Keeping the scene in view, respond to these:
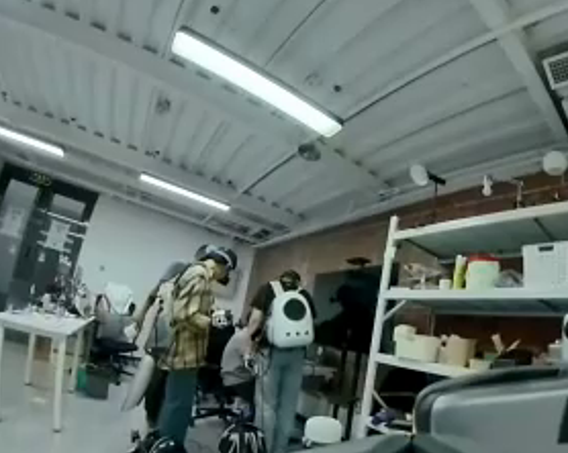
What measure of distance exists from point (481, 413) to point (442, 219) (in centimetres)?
239.8

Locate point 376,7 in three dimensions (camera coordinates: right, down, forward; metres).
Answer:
(0.386, -1.160, 1.452)

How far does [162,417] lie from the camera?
1.607m

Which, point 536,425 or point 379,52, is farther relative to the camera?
point 379,52

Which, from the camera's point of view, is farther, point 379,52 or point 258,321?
point 258,321

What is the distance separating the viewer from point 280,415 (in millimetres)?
1976

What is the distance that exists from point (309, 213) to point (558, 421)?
415.5 centimetres

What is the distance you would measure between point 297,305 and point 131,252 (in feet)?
10.875

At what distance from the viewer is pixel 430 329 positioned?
1.806 m

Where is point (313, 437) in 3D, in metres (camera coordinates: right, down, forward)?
(0.024, 0.310, 0.398)

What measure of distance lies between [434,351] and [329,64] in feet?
5.966

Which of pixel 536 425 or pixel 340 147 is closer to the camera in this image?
pixel 536 425

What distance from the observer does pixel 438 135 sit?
6.921ft

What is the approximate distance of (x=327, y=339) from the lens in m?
2.421

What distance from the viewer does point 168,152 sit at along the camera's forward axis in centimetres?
360.8

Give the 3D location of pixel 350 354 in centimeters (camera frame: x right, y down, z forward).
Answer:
(48.5, 101.1, 228.4)

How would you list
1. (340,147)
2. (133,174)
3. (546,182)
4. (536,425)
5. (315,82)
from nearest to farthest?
1. (536,425)
2. (546,182)
3. (315,82)
4. (340,147)
5. (133,174)

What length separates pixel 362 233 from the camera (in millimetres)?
3029

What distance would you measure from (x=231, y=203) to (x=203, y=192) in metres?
0.387

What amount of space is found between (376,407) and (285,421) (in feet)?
2.518

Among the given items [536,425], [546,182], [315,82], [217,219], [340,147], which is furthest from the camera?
[217,219]

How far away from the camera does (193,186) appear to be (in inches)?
152.44

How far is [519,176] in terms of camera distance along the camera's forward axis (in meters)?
1.736
